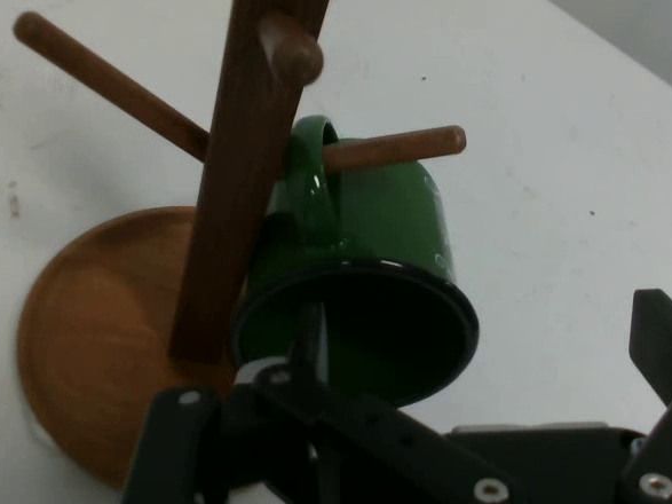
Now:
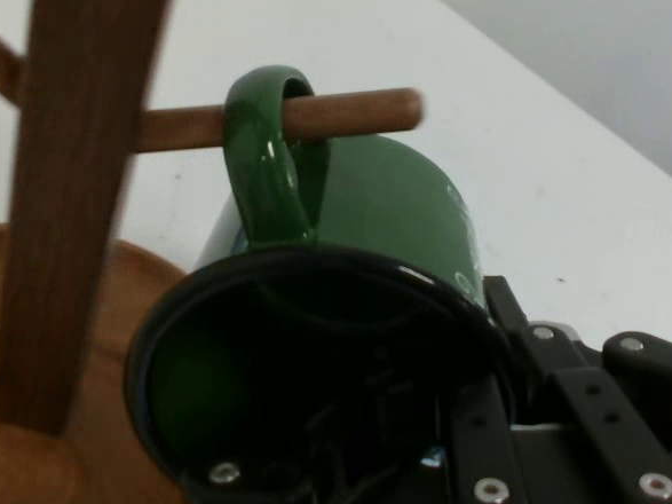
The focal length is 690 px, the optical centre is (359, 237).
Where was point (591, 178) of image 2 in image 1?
[621, 114]
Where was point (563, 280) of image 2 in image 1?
[594, 213]
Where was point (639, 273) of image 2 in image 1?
[663, 199]
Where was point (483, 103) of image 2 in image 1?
[520, 52]
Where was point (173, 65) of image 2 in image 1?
hidden
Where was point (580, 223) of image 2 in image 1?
[610, 159]
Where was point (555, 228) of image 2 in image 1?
[587, 165]
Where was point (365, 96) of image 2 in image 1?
[425, 136]
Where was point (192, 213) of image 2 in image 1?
hidden
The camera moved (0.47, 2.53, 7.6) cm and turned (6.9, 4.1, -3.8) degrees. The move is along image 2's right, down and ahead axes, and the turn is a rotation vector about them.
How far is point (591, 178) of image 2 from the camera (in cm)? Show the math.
In image 1: (621, 114)
Lens distortion: small
Corrected for the turn = (621, 114) rotated by (-6.9, -4.1, 3.8) degrees = (568, 216)
Shift in y = 216 - 178 = 38 px
Pixels from centre = 216 - 237 = -21 px
Depth = (focal length * move down - pixels from centre * move ahead) / shift = (690 * 2.53 - (-21) * 7.6) / 38 = (1745.7 - (-159.6)) / 38 = 1905.3 / 38 = 50.1 cm
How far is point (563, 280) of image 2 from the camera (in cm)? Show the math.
In image 1: (594, 213)
Lens distortion: small
Corrected for the turn = (594, 213) rotated by (-6.9, -4.1, 3.8) degrees = (539, 310)
Shift in y = 310 - 280 = 30 px
Pixels from centre = 310 - 237 = 73 px
Depth = (focal length * move down - pixels from centre * move ahead) / shift = (690 * 2.53 - 73 * 7.6) / 30 = (1745.7 - 554.8) / 30 = 1190.9 / 30 = 39.7 cm
